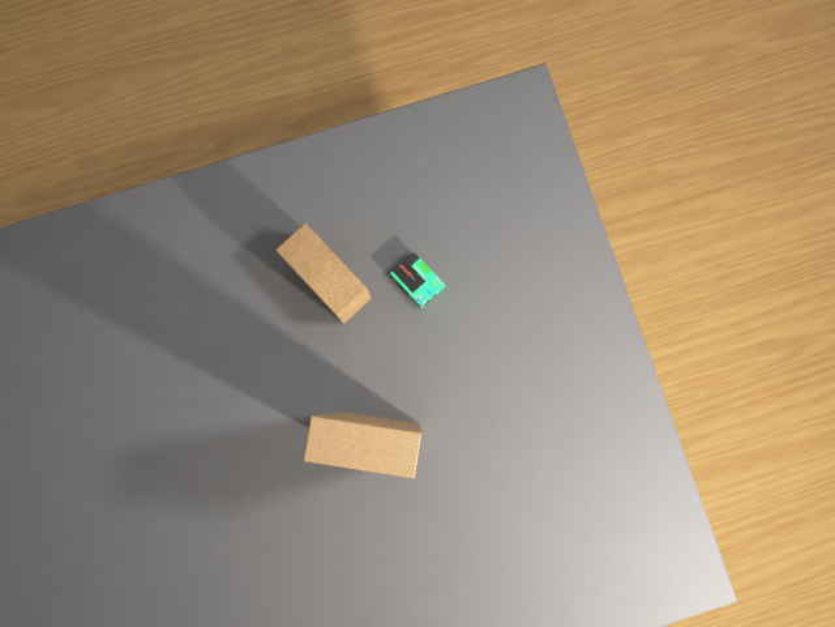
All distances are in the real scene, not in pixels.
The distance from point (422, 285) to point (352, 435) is 28.6 cm.
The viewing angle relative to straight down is 7°.
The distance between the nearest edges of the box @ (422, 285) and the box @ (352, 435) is 13.4 cm.
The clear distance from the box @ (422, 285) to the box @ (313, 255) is 3.5 cm.
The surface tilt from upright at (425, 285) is 90°.
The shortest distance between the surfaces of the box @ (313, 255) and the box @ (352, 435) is 10.3 cm.
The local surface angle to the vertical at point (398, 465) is 90°.
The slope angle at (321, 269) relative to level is 0°.
